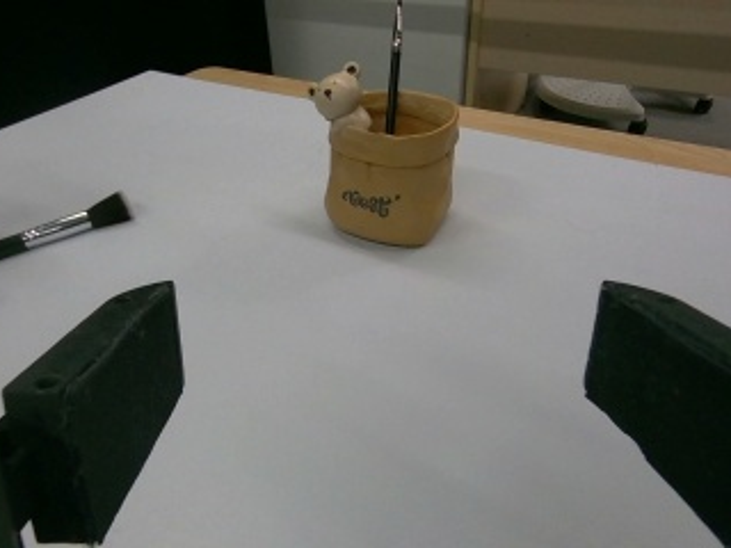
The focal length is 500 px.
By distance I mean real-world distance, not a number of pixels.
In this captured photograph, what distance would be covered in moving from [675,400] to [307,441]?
0.533 feet

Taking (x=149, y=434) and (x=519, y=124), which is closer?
(x=149, y=434)

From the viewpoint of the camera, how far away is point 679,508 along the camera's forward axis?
190 mm

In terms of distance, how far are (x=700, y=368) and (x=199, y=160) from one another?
0.42 meters

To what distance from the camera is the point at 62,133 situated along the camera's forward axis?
0.50 metres

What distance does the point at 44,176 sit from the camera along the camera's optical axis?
0.42 metres

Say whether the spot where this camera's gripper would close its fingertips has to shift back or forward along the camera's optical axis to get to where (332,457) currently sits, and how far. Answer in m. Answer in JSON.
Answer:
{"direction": "forward", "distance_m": 0.097}

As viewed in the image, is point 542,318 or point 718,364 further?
point 542,318

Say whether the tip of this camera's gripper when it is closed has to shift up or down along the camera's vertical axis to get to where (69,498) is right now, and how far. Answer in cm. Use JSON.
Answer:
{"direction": "down", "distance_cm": 2.1}

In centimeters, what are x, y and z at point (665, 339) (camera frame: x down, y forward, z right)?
(1.1, 8.2, 4.8)

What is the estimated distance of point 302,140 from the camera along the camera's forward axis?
45.6cm

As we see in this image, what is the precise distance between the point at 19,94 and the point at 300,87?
1.01 m

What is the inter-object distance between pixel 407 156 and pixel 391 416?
0.461 feet

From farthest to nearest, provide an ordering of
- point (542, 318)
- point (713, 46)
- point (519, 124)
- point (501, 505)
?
point (713, 46)
point (519, 124)
point (542, 318)
point (501, 505)

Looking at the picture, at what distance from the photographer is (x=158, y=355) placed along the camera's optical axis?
8.3cm

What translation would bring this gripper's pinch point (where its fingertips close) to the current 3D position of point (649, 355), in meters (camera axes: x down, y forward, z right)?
(0.005, -0.027, 0.045)

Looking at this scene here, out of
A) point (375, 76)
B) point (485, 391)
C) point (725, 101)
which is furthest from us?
point (725, 101)

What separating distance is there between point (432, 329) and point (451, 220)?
0.11 metres

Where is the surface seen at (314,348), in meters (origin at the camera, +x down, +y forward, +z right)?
(0.039, 0.257, -0.027)

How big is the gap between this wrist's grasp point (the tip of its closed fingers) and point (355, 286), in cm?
18.1

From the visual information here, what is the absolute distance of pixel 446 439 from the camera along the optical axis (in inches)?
8.43

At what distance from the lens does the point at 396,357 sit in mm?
251

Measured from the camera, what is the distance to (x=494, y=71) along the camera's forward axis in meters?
1.61

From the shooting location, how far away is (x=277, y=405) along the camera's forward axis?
0.756ft

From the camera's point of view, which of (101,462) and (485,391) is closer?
(101,462)

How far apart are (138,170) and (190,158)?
0.152ft

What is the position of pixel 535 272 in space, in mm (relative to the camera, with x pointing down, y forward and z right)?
(-1, 297, 99)
